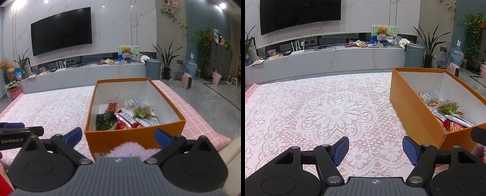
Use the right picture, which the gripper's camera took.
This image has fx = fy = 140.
Input: Checking: how far is the spot at 425,156 from my camera right now?
Output: Approx. 7.8 cm.
Input: Checking: how far is the spot at 387,42 from my camera right now?
Output: Approx. 179.1 cm.
Input: Checking: how far is the spot at 361,25 from my camera right now?
Output: Approx. 178.6 cm.
Input: Checking: how far is the spot at 318,140 from my camera right now?
Output: Approx. 32.1 cm.
Input: Checking: how far is the spot at 328,18 from my camera right now?
Output: Approx. 157.2 cm.
Input: Checking: how far is the spot at 365,90 from my camera right now?
Output: Approx. 54.3 cm.
Input: In this picture, how far from the camera is the spot at 463,120?
Output: Approx. 31.3 cm.
Input: how far away is the spot at 318,140 from the spot at 463,120
Output: Approx. 39.4 cm.
